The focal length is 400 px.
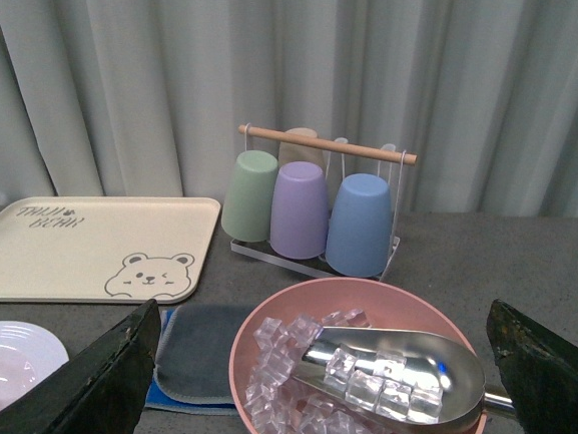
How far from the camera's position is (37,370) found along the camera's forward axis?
404mm

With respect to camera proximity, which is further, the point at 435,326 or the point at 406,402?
the point at 435,326

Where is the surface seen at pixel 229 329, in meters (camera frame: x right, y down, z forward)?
(-0.068, 0.130, 0.459)

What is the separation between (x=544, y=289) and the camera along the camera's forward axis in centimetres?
54.6

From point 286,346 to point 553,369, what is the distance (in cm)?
30.0

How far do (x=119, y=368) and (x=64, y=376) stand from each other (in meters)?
0.010

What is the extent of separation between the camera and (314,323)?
378mm

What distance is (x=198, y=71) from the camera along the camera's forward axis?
61.1cm

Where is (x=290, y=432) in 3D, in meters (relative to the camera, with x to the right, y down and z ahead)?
(0.001, 0.169, 0.309)

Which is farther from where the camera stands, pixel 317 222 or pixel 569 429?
pixel 317 222

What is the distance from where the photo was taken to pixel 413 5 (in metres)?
0.566

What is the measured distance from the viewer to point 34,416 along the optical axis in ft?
0.204

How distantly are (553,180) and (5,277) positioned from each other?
0.896 m

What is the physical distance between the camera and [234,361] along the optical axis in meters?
0.319

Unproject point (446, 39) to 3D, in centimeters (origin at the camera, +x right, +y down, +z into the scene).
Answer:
(24.6, -27.7, 62.5)

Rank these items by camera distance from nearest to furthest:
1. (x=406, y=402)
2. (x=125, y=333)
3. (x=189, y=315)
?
(x=125, y=333) → (x=406, y=402) → (x=189, y=315)

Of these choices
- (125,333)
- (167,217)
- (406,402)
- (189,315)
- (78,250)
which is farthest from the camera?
(167,217)

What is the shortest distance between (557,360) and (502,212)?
0.763 m

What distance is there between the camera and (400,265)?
0.592 meters

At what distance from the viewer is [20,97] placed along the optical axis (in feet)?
2.084

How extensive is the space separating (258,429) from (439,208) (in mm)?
574

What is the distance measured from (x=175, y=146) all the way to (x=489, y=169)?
0.562 metres

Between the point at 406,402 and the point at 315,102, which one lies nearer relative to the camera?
the point at 406,402
